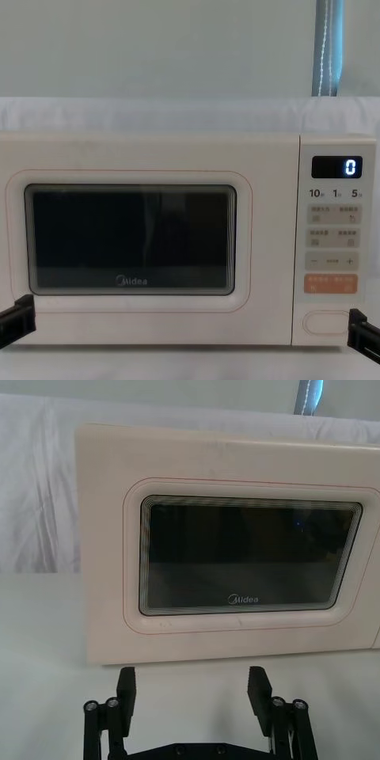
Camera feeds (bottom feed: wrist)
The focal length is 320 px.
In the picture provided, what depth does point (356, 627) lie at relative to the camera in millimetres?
392

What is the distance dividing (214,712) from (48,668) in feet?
0.63

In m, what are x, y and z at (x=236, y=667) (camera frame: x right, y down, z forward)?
(0.054, 0.115, 0.373)

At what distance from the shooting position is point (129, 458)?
0.25 metres

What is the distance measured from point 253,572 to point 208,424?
0.39 m

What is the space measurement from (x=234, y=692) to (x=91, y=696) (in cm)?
15.1

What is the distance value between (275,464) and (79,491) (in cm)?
17.2

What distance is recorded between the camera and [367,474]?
30.9 centimetres

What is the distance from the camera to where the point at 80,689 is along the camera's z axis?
12.77 inches

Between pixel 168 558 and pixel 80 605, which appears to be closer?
pixel 168 558

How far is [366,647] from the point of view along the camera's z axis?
41.3 centimetres

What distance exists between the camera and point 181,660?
1.228 ft

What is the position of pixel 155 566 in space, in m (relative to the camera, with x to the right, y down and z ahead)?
(-0.034, -0.003, 0.306)

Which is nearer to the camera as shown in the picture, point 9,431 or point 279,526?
point 279,526

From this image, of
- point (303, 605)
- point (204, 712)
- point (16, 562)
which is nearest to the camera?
point (204, 712)

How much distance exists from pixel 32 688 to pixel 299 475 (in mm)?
343

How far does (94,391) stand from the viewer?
2.460 feet

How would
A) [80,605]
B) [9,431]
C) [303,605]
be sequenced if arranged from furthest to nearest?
1. [9,431]
2. [80,605]
3. [303,605]

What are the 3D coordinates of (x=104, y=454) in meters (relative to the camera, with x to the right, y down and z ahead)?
(-0.069, -0.093, 0.247)

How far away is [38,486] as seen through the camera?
1.898 feet

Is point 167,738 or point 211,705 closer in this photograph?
point 167,738

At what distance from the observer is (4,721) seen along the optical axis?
0.926ft

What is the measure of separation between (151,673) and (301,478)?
256mm
